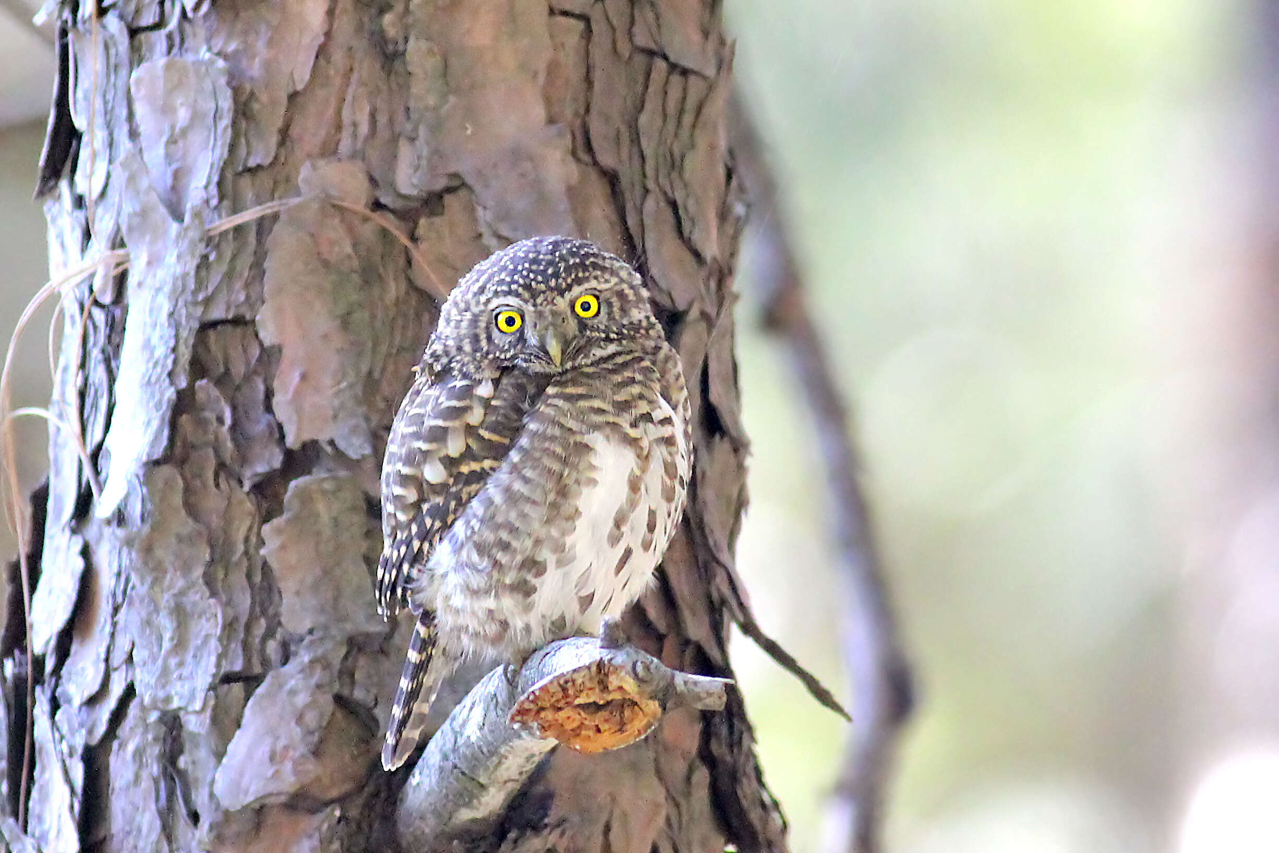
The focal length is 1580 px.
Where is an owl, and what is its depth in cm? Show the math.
Position in the image: (527, 467)
Opposite edges: (397, 766), (604, 252)
Size in pixels = sqrt((604 - 397)^2 + (766 - 252)^2) = 554 px
Physical size: about 16.5 cm
Depth = focal length * physical size / size in pixels = 1580 * 16.5 / 554 = 47.1 cm
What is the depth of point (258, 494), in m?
0.51
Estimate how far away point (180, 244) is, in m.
0.53
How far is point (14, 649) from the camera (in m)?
0.54
